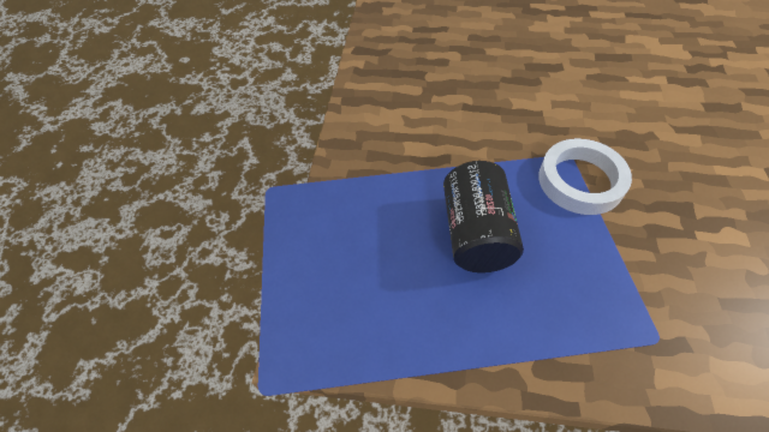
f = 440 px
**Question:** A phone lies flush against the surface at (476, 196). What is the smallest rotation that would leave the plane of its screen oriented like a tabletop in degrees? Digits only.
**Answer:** 16

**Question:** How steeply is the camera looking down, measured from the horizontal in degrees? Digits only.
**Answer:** 55

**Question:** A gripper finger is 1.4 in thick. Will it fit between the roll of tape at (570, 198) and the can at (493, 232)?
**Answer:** yes

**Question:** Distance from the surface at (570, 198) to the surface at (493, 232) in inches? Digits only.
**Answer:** 5.8

